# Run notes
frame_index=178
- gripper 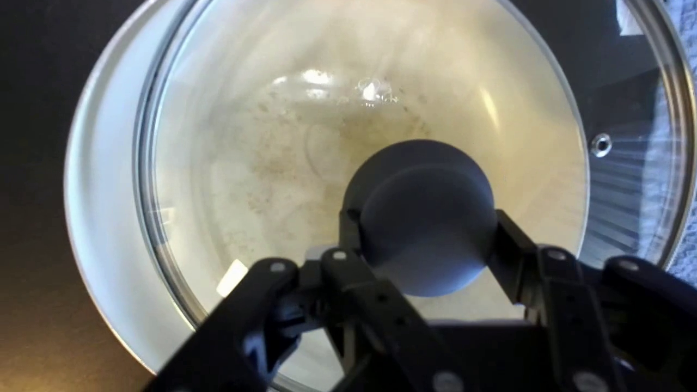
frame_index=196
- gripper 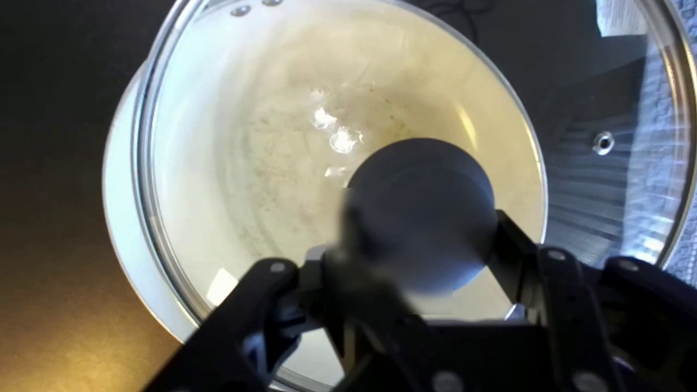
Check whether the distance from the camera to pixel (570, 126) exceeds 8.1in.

Yes

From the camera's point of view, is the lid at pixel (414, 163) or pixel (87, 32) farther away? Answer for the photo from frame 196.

pixel (87, 32)

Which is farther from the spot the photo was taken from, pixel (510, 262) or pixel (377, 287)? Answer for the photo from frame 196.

pixel (510, 262)

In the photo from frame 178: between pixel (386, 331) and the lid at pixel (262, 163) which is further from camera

lid at pixel (262, 163)

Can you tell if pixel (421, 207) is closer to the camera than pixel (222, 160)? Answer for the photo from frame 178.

Yes

